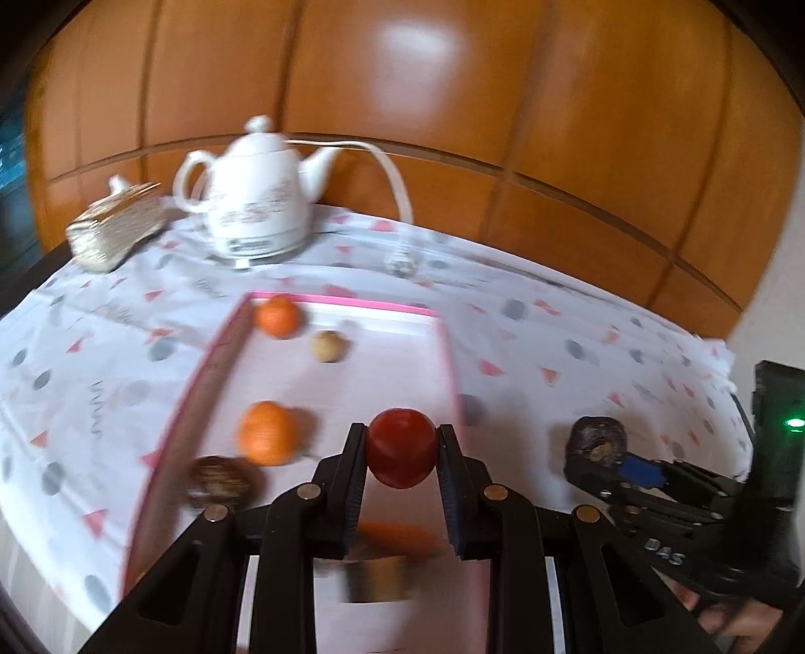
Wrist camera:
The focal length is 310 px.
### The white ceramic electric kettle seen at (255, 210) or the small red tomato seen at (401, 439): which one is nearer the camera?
the small red tomato

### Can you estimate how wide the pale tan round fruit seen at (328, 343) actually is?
0.030 meters

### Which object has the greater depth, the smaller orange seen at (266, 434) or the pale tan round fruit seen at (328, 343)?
the pale tan round fruit

